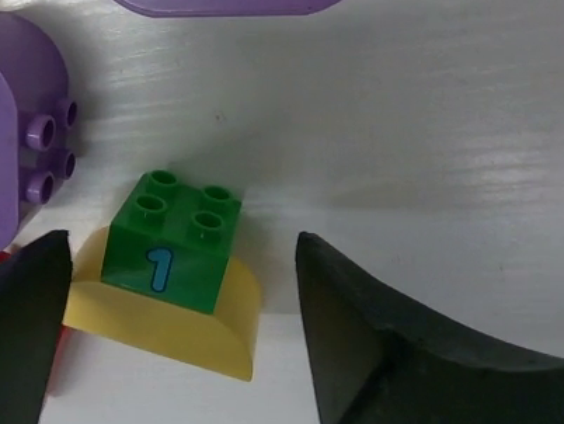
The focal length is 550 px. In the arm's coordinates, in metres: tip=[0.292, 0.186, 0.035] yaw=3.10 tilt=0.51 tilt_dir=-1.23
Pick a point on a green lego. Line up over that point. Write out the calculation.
Green lego: pixel (170, 236)
Where the gripper would land: (181, 246)
Gap right in the picture ≈ -0.003 m
Gap up in the picture ≈ 0.003 m
Picture right, in the arm's axes = (cos(yaw), sin(yaw)) = (cos(3.10), sin(3.10)) = (-0.999, 0.042)
Picture up, in the arm's axes = (-sin(yaw), cos(yaw)) = (-0.042, -0.999)
Move = gap right · picture right + gap up · picture up = -0.003 · (-0.999, 0.042) + 0.003 · (-0.042, -0.999) = (0.003, -0.003) m
New position = tip + move = (0.292, 0.186) + (0.003, -0.003) = (0.295, 0.183) m
Length of the move = √(0.003² + (-0.003)²) = 0.004 m
Lined up before the move (within 0.02 m)? 0.004 < 0.02, so yes
